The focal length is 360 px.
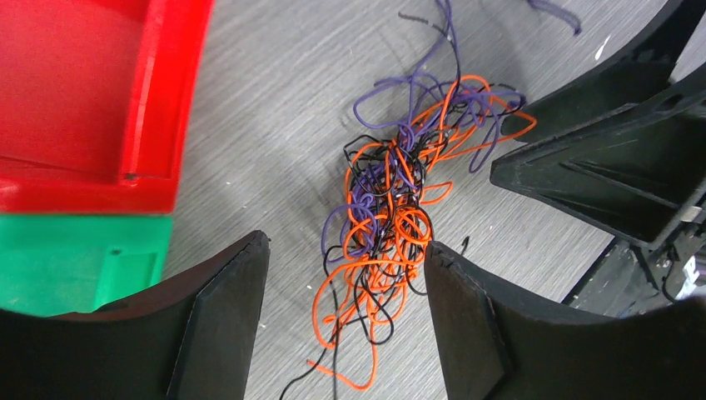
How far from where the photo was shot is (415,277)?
249 millimetres

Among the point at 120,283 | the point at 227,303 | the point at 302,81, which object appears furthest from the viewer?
the point at 302,81

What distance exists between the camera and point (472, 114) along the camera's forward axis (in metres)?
0.246

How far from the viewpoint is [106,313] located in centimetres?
6.2

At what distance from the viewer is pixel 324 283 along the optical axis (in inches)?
8.74

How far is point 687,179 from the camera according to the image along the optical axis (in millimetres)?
156

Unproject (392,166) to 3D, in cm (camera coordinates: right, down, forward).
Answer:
(2.3, -2.0, 21.3)

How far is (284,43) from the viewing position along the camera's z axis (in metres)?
0.203

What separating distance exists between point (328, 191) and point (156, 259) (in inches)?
3.96

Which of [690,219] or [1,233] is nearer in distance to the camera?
[1,233]

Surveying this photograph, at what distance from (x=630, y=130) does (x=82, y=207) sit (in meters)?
0.219

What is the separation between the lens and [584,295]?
1.058 feet

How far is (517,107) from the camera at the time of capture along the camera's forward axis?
0.270 m

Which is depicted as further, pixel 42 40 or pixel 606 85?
pixel 606 85

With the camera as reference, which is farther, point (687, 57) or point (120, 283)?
point (687, 57)

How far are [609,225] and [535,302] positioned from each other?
0.135 metres

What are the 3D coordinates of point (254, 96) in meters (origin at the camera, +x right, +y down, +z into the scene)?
(-0.055, -0.058, 0.199)

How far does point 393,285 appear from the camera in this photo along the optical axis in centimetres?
23.6

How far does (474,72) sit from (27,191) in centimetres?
25.3

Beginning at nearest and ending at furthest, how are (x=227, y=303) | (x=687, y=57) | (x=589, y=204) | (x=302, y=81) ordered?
(x=227, y=303) → (x=589, y=204) → (x=302, y=81) → (x=687, y=57)

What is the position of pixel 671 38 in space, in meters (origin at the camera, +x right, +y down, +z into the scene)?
(0.171, -0.087, 0.191)

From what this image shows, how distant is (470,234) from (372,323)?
0.320 ft

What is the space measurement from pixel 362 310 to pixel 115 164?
0.539ft
